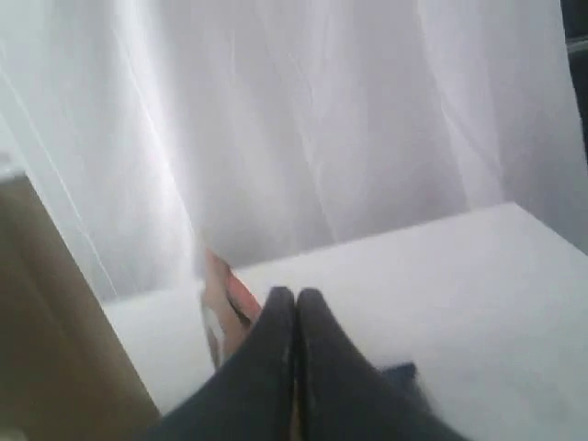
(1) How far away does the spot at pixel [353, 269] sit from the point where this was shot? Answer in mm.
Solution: Maybe 695 millimeters.
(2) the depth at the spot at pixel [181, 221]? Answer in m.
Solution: Depth: 0.845 meters.
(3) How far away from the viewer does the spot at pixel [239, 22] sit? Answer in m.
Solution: The spot at pixel [239, 22] sits about 0.714 meters away.
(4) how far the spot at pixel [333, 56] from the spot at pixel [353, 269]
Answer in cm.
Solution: Estimated: 33.8 centimeters.
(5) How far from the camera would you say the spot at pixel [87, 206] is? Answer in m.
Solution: Depth: 0.853 meters.
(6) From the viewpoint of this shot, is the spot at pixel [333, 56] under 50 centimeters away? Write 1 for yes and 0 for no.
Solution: 0
